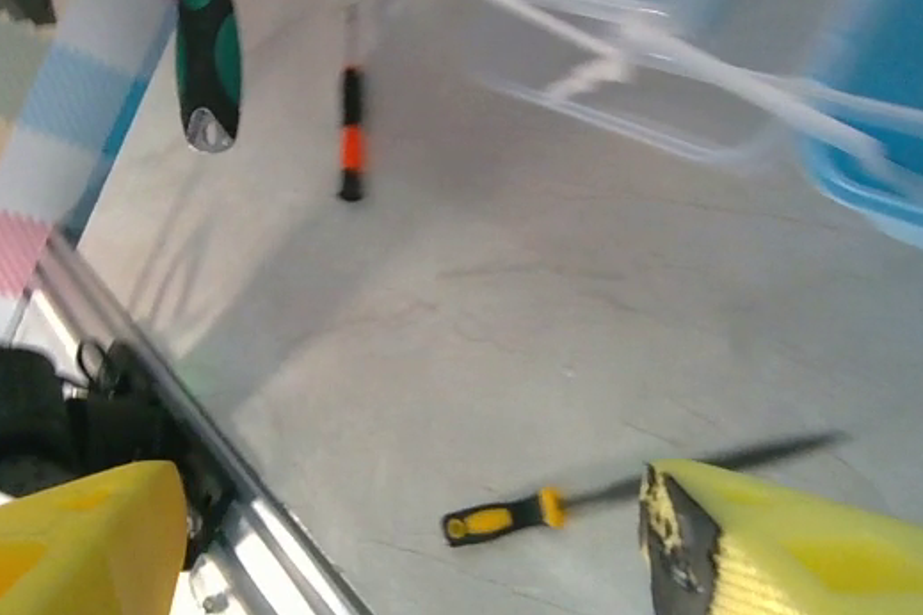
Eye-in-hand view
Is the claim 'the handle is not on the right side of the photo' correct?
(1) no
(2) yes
(2) yes
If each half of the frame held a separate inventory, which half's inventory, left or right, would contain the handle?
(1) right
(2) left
(2) left
